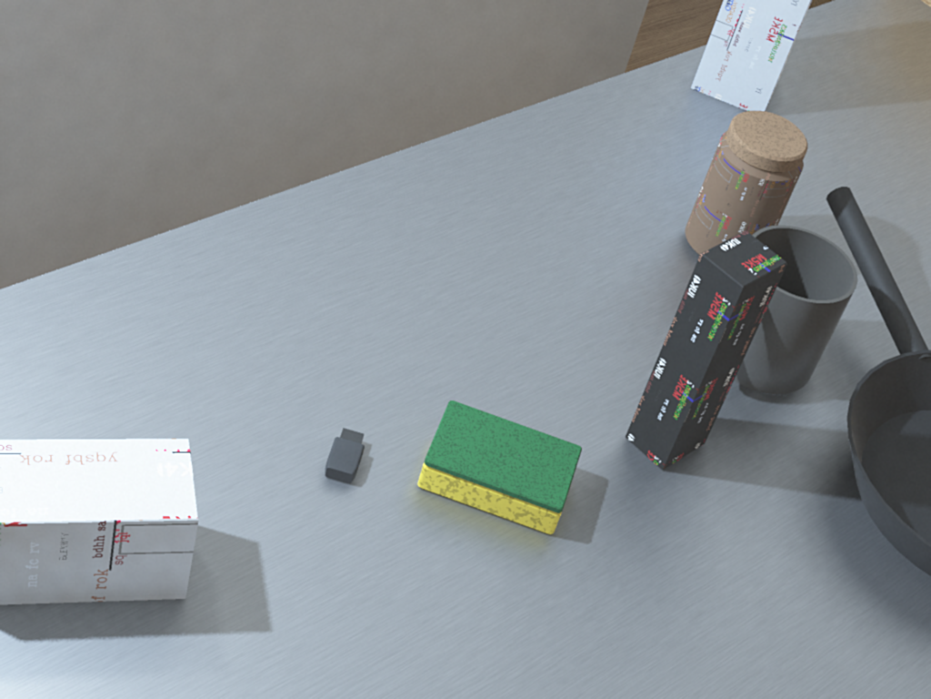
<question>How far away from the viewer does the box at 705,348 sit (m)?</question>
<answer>around 1.15m</answer>
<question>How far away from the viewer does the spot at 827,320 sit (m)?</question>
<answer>around 1.27m</answer>
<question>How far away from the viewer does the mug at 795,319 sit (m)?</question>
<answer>around 1.26m</answer>
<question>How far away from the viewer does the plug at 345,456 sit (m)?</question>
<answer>around 1.16m</answer>
